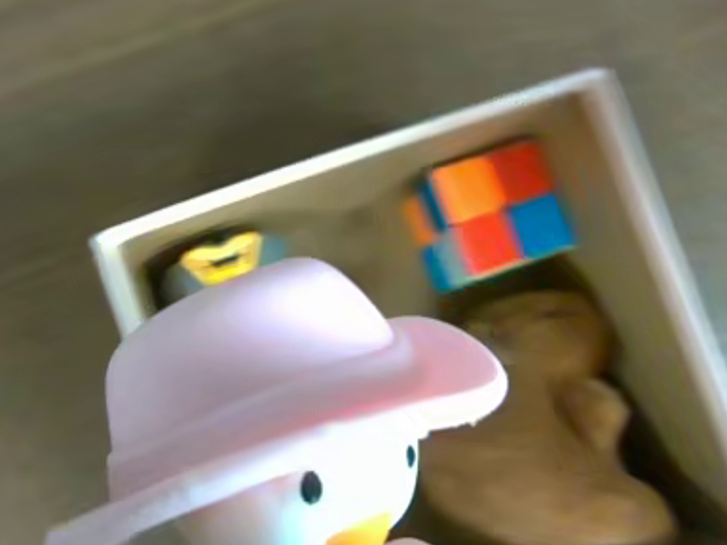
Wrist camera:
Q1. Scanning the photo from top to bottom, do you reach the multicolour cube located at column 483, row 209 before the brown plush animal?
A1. yes

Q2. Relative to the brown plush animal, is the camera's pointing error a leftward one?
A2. yes

